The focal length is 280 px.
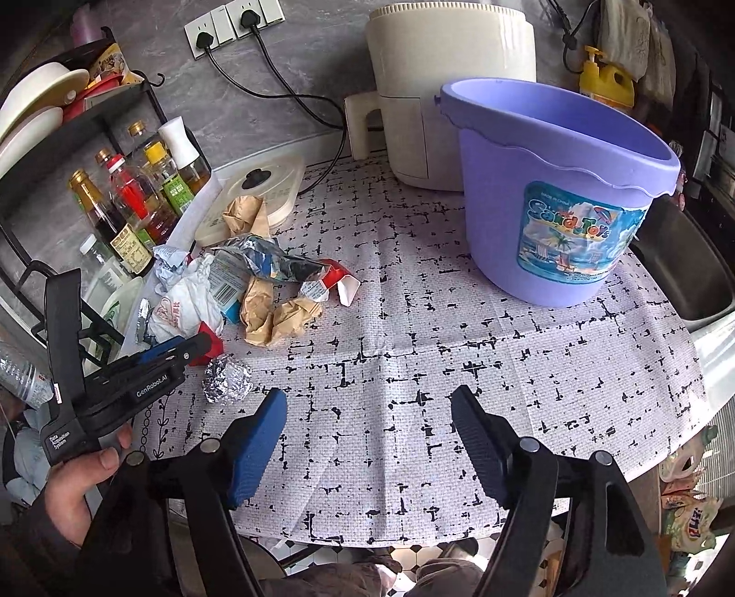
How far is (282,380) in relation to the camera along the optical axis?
0.764ft

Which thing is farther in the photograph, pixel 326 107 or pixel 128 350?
pixel 326 107

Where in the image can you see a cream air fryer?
(417, 73)

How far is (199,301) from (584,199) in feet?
1.09

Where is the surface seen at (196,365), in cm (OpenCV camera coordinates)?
(-17.4, 5.1, 24.6)

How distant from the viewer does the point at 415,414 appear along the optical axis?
0.643 feet

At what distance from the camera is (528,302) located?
228mm

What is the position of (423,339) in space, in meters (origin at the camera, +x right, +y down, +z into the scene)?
(0.046, 0.020, 0.230)

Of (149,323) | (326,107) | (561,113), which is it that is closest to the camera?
(561,113)

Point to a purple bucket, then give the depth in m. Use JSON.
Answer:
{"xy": [551, 193], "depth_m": 0.126}

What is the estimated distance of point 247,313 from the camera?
0.24 metres

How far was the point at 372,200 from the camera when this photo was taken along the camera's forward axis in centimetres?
35.9

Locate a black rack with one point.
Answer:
(75,135)

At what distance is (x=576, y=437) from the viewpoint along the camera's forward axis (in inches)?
6.02

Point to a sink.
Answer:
(689, 276)

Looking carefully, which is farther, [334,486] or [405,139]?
[405,139]

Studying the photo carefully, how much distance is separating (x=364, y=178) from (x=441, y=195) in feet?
0.43

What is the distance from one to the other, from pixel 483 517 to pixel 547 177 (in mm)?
213

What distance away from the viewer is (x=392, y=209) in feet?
1.11

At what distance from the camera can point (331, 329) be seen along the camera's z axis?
25.3cm

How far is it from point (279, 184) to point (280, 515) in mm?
427
